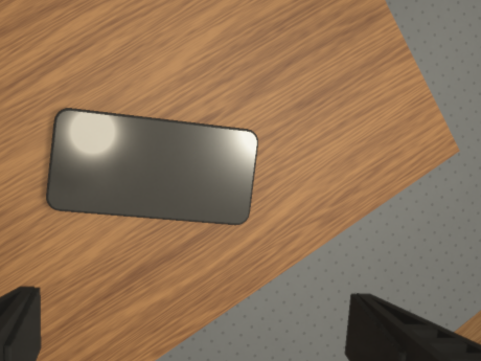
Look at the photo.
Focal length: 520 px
What lateral offset do the fingertips have to make up to be aligned with the phone? Tell me briefly. Answer: Estimate: 1.2 cm to the left.
Compute the depth of the phone in camera coordinates. Tell me briefly. Answer: Somewhere near 35.5 cm.
For this frame, decide whether the end effector is aligned with pixel (x=183, y=230) to within 5 cm. True or false? Answer: False.
Tool tip moves 50 cm along its heading. Still short of pixel (x=183, y=230) afterwards? True or false? Answer: False.
